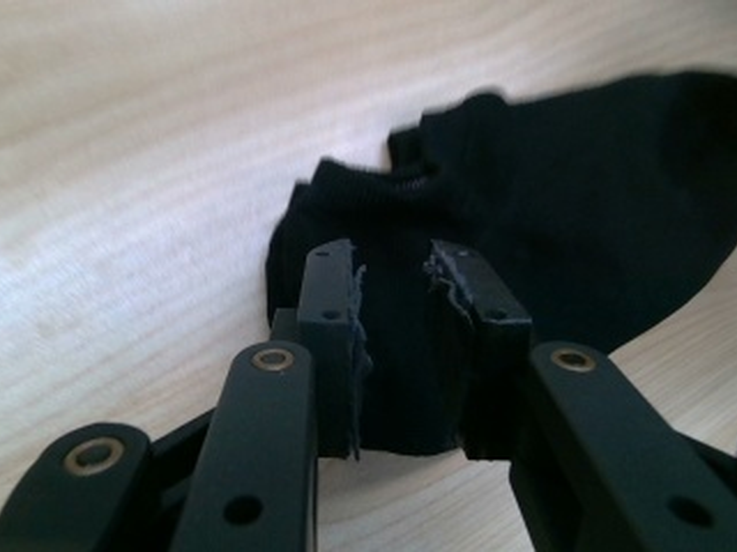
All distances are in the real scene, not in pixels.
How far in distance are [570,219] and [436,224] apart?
52 mm

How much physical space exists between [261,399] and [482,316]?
3.5cm

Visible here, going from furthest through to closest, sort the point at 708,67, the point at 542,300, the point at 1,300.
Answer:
the point at 708,67, the point at 542,300, the point at 1,300

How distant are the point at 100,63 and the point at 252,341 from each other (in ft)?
0.290

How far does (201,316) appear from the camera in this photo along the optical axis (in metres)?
0.127

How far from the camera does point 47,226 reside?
0.394 feet

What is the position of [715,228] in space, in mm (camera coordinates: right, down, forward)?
(126, -17, 188)

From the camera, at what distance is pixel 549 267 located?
0.537 feet

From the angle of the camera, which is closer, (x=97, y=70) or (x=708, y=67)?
(x=97, y=70)

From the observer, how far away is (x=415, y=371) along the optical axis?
5.03 inches

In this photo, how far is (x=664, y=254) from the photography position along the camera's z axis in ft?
0.580

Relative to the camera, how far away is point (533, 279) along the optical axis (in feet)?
0.528

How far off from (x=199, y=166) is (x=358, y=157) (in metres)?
0.047

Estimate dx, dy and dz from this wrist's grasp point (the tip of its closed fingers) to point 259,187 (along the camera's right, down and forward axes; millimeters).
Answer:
(-30, -20, 32)

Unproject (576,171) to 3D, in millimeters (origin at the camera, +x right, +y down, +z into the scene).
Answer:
(71, -36, 174)

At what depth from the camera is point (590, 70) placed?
19.2 cm

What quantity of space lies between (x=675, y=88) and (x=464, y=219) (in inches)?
4.43

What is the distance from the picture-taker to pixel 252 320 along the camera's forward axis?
0.131m

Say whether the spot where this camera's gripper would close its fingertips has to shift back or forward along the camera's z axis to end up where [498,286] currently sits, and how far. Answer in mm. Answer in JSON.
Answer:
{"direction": "back", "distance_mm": 21}

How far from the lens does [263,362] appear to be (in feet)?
0.237

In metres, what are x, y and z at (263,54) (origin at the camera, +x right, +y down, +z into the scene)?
(-0.032, -0.068, 0.151)

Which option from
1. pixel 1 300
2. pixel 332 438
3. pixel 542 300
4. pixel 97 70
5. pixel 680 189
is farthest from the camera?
pixel 680 189

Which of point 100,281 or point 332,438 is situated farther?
point 100,281

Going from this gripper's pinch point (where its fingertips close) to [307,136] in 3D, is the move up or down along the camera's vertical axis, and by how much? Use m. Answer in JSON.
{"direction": "up", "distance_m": 0.037}

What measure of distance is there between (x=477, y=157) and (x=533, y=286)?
0.044 meters

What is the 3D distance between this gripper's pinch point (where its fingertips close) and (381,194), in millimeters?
30

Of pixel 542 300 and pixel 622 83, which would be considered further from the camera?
pixel 622 83
